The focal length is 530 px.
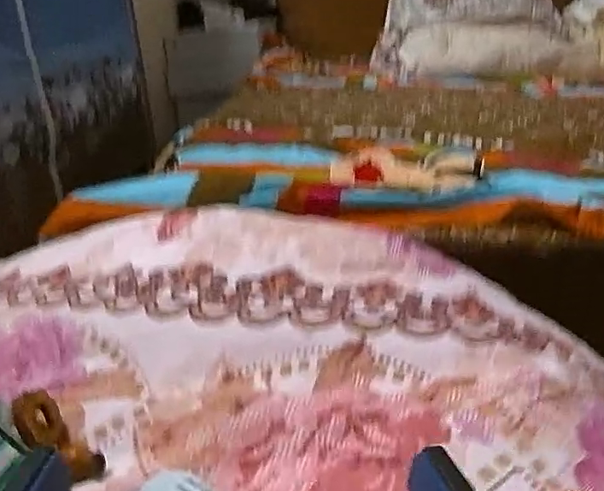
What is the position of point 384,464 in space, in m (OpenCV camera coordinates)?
(0.029, 0.072, 0.164)

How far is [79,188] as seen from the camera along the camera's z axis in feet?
4.542

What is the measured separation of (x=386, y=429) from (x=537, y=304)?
509 mm

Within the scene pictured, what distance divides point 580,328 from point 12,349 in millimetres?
639

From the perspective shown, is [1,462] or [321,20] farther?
[321,20]

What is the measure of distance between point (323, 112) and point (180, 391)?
3.938ft

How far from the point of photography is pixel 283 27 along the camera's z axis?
235.3 centimetres

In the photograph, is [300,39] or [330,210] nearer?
[330,210]

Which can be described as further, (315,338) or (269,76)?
(269,76)

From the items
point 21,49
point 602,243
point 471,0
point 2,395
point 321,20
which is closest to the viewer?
point 2,395

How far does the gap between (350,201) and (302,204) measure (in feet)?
0.196

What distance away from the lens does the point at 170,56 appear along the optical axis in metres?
2.116

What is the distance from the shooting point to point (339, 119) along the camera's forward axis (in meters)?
1.252

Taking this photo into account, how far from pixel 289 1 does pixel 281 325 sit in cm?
239.5

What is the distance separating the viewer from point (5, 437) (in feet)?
0.481

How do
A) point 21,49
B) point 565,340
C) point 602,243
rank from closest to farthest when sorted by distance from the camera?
point 565,340 < point 602,243 < point 21,49

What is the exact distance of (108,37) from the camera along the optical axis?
154.8cm

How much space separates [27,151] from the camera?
1.145 meters

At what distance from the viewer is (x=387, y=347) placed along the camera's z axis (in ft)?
0.724

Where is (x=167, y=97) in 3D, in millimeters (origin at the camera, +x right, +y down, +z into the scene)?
(-555, -642, 2147)

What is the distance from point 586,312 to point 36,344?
0.622 m

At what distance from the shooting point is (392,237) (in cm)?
30.9

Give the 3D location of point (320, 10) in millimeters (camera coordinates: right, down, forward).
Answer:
(114, -1103, 2304)
